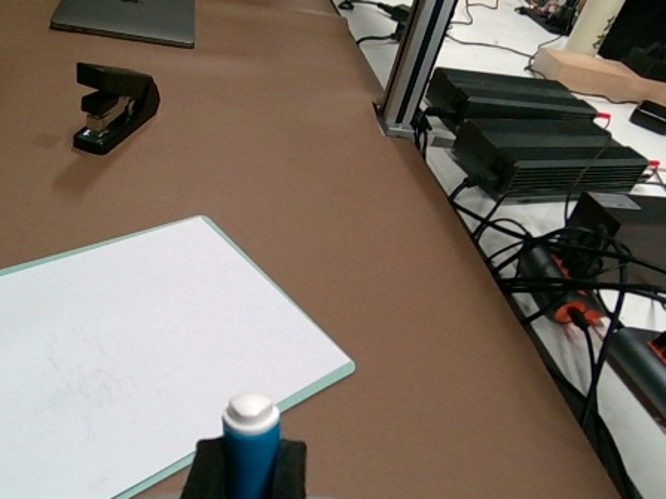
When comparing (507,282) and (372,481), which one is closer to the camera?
(372,481)

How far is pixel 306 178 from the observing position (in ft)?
2.173

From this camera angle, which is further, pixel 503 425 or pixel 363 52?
pixel 363 52

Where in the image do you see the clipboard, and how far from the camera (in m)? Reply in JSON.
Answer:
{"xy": [67, 379], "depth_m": 0.371}

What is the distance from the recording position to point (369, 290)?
532 millimetres

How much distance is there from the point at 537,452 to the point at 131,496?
28.9 cm

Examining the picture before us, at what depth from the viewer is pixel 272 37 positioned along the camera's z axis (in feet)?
3.334

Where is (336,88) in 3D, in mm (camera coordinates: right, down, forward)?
(4, -249, 903)

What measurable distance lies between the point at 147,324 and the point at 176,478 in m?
0.130

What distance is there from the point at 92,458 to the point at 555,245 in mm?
451

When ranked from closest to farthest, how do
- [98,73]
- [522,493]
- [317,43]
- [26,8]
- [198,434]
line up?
[198,434] < [522,493] < [98,73] < [26,8] < [317,43]

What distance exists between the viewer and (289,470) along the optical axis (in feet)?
0.453

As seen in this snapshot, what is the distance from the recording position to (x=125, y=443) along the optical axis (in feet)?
1.138

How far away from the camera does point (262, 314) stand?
46.9cm

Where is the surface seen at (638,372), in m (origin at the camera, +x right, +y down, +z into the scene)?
(0.268, 0.109, 0.520)

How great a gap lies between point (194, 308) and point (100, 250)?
0.338ft

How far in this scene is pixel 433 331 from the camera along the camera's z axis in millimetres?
509

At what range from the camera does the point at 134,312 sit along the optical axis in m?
0.434
